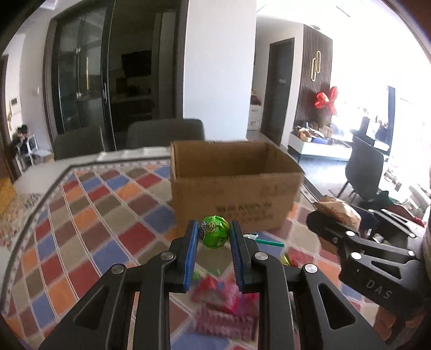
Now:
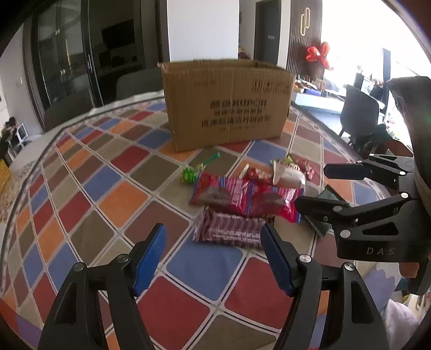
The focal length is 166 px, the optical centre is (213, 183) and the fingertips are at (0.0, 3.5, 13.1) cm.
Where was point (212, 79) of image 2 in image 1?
[220, 188]
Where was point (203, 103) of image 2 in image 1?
[209, 208]
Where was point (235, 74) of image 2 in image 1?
[243, 183]
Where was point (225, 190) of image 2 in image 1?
[221, 293]
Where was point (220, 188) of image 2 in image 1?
[217, 291]
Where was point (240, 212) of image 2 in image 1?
[231, 312]
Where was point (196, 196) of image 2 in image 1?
[196, 295]
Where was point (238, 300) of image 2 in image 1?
out of view
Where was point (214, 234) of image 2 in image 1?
[209, 326]
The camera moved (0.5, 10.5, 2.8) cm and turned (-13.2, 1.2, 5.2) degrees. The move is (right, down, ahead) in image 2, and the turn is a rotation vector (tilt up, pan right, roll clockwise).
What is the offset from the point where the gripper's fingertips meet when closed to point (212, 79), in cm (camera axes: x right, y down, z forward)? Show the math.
In image 1: (220, 188)
Lens distortion: too large to triangulate
Estimated depth ≈ 20.9 cm
Right of the camera ≈ -0.1 cm
Down from the camera ≈ -15.3 cm
Offset = (right, down, depth) − fingertips = (-0.1, -15.3, 20.9) − (0.0, 3.5, 13.1) = (-0.1, -18.8, 7.8) cm
Between the fingers? no
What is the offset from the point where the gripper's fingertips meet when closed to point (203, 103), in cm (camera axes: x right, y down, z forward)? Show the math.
In image 1: (209, 208)
Lens distortion: too large to triangulate
Estimated depth ≈ 23.7 cm
Right of the camera ≈ -1.5 cm
Down from the camera ≈ -12.4 cm
Offset = (right, down, depth) − fingertips = (-1.5, -12.4, 23.7) − (0.0, 3.5, 13.1) = (-1.5, -15.9, 10.6) cm
Between the fingers? no
